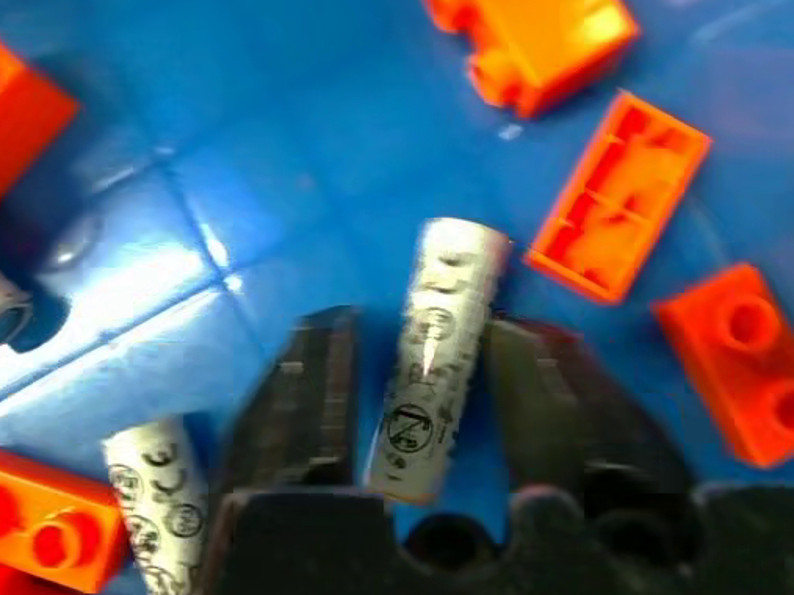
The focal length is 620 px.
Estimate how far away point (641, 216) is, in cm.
10.4
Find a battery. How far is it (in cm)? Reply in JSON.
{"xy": [462, 254], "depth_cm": 10.5}
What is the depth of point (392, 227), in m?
0.118
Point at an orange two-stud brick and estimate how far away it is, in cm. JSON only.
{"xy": [733, 340], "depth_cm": 10.2}
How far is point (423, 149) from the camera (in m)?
0.118
